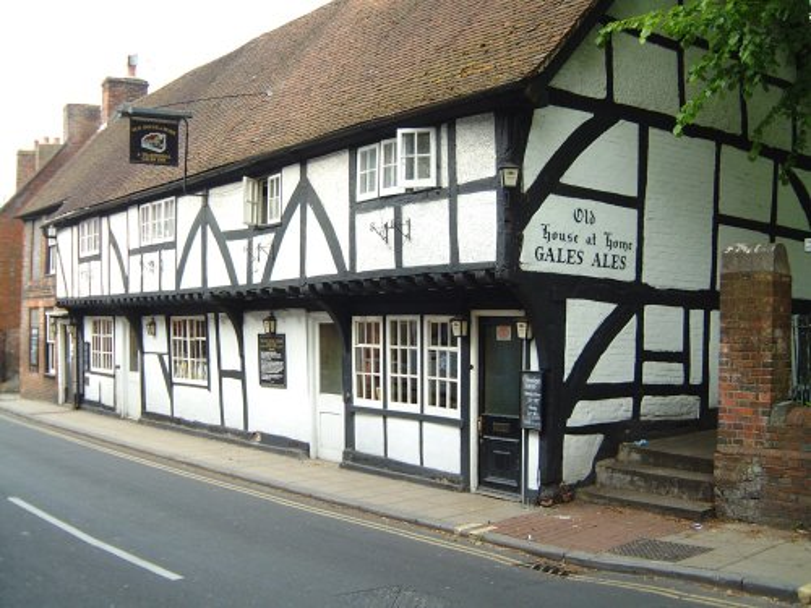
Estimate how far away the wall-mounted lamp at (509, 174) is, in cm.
989.8
